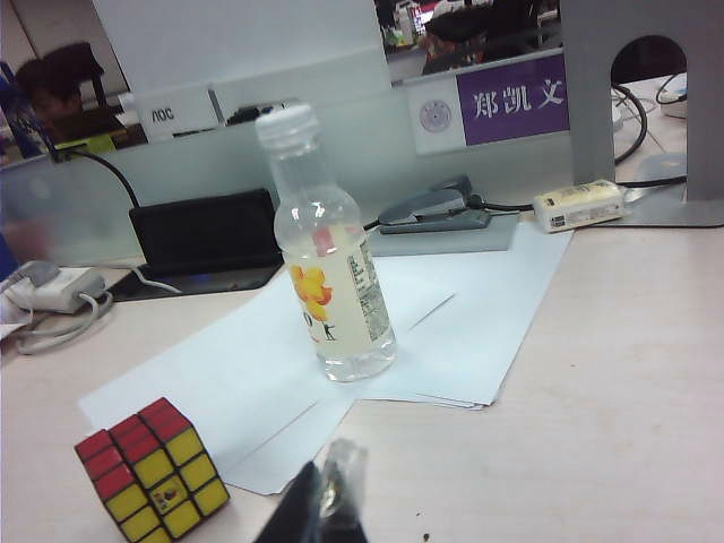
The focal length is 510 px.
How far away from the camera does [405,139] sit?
2.042ft

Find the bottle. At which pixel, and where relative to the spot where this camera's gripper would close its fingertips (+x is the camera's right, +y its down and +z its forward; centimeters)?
(326, 264), offset (-2.0, -4.1, 25.7)

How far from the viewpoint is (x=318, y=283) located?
359 millimetres

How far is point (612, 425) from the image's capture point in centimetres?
30.2

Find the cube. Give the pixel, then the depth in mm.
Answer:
(153, 468), 286 mm

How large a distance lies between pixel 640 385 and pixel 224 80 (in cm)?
75.5

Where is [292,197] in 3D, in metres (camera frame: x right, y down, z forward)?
(-0.051, -0.049, 0.347)

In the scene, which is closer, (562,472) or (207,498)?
(562,472)

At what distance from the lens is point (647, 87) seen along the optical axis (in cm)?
92.7

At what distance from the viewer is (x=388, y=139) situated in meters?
0.63

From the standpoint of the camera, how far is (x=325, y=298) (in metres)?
0.36

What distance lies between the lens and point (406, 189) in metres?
0.65

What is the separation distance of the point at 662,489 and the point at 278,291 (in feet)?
1.36

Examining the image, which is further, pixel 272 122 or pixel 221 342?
pixel 221 342

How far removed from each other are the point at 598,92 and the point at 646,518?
425 mm

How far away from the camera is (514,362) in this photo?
0.37 meters

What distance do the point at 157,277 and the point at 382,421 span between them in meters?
0.48

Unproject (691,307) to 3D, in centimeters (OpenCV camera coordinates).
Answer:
(23.8, 2.7, 38.0)

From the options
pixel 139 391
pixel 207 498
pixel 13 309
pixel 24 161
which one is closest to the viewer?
pixel 207 498
